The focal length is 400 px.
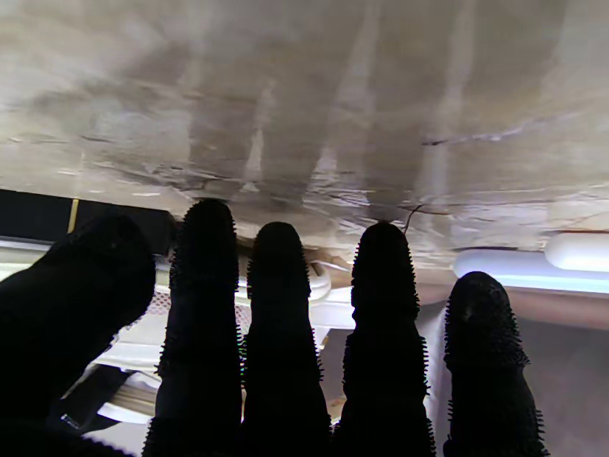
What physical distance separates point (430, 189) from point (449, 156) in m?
0.020

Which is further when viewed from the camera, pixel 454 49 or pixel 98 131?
pixel 98 131

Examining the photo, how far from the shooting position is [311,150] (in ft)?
0.252

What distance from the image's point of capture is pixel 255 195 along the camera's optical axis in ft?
0.378

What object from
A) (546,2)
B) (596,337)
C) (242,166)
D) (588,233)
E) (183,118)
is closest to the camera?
(546,2)

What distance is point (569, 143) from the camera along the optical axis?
64 mm

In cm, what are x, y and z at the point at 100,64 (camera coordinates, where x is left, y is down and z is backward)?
(2.7, -2.2, -5.4)

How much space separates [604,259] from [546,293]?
15.44 inches

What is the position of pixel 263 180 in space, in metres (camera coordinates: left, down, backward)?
(0.010, -0.011, -0.099)

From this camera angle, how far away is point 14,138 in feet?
0.290

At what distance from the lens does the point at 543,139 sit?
0.209ft

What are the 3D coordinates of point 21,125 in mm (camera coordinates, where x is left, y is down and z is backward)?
(57, -21, -80)

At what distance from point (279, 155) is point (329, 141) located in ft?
0.043

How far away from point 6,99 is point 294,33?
0.182 ft

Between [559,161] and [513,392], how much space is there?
0.214ft

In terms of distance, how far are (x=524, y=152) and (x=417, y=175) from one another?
2.1cm

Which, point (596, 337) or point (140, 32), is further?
point (596, 337)

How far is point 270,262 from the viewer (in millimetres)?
116

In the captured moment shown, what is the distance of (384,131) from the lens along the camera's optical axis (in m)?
0.066

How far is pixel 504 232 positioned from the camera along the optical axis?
0.132 meters

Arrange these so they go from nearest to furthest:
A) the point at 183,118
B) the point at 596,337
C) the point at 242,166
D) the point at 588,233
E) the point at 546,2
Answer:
1. the point at 546,2
2. the point at 183,118
3. the point at 242,166
4. the point at 588,233
5. the point at 596,337

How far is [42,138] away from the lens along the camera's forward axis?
0.283 feet

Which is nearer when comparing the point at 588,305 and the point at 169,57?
the point at 169,57
